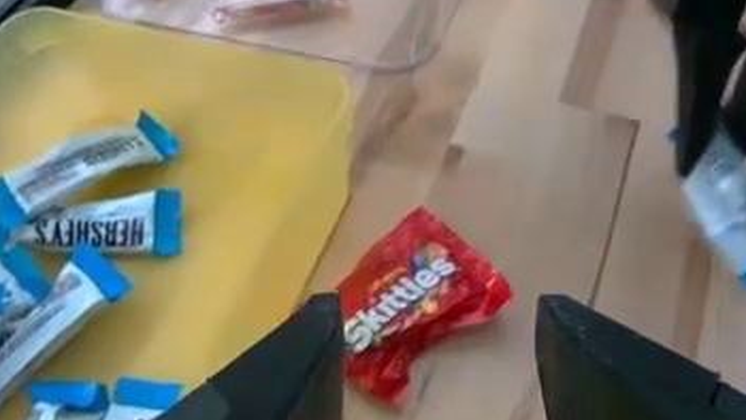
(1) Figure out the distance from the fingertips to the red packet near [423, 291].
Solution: Around 17.8 centimetres.
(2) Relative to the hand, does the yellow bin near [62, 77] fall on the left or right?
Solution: Left.
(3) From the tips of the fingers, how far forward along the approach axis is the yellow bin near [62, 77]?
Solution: Around 26.9 centimetres.
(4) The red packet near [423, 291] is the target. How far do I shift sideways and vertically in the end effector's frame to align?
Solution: 0.8 centimetres to the right and 7.7 centimetres down.
